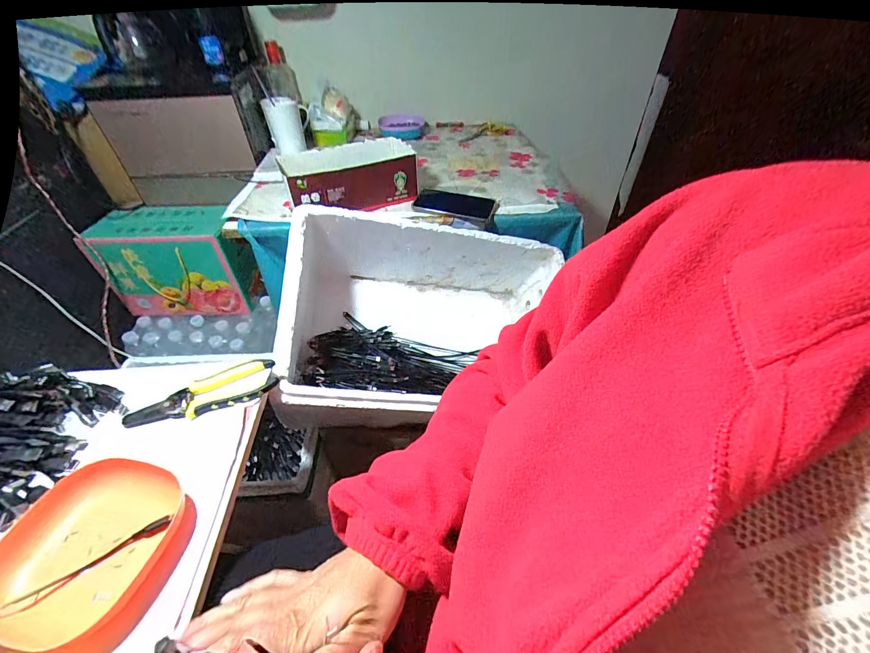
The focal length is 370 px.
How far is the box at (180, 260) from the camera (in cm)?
96.2
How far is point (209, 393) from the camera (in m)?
0.447
